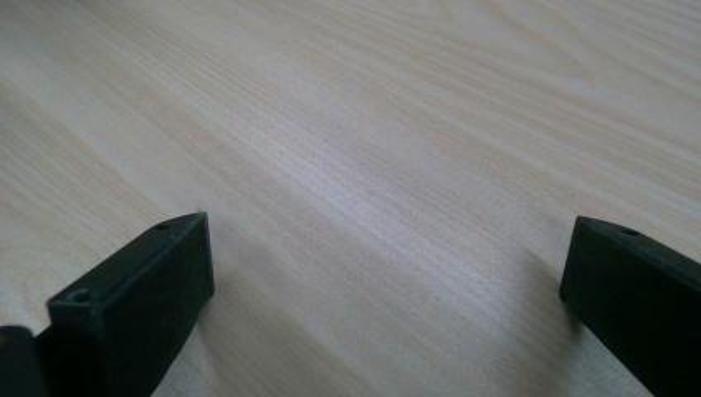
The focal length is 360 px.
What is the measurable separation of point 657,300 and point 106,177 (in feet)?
0.467

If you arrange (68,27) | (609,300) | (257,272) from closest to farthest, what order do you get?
(609,300) < (257,272) < (68,27)

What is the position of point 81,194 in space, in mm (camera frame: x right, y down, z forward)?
(-84, -1, 112)

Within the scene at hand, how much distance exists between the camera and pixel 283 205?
0.110 m

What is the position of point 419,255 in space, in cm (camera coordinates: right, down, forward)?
(2.0, 1.7, 10.4)

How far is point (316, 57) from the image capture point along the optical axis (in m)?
0.138

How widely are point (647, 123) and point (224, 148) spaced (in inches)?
5.73

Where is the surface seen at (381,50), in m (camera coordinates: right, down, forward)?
(0.012, -0.057, 0.140)

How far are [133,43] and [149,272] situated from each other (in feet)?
0.396

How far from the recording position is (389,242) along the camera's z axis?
0.345 feet

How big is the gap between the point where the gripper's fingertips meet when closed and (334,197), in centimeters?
1.5

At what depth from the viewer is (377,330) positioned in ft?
0.311

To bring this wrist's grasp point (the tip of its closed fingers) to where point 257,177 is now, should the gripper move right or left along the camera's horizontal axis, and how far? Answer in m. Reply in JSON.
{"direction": "left", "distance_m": 0.038}

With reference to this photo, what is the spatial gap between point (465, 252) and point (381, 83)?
68 millimetres

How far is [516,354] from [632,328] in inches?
1.30

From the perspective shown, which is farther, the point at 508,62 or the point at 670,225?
the point at 508,62

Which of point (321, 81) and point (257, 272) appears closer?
point (257, 272)

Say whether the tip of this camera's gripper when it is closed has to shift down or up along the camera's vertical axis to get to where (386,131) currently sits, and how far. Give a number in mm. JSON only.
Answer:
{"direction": "up", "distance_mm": 29}

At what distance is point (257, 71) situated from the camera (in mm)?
135

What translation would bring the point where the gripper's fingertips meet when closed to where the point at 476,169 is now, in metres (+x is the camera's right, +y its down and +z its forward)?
(0.032, -0.016, 0.004)

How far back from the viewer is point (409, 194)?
112mm

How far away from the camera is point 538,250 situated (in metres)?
0.104

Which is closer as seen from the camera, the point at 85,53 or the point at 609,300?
the point at 609,300

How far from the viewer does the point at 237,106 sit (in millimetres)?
127

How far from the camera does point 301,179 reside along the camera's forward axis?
114 mm

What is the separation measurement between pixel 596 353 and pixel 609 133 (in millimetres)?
74

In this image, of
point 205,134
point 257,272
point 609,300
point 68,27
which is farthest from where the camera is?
point 68,27
